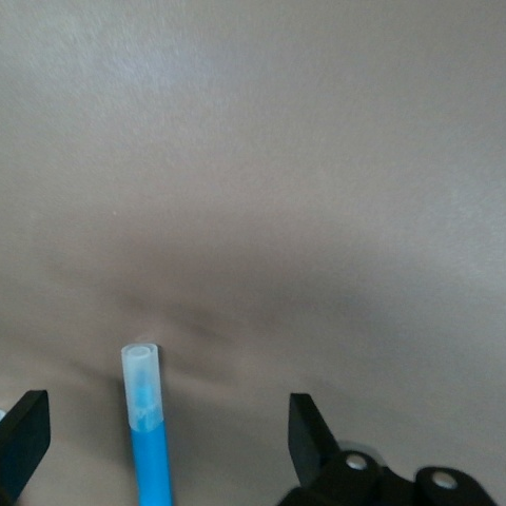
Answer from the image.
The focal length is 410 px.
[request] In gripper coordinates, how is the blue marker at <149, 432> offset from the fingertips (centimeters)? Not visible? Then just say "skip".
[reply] 1.2 cm left, then 1.9 cm down, then 1.1 cm forward.
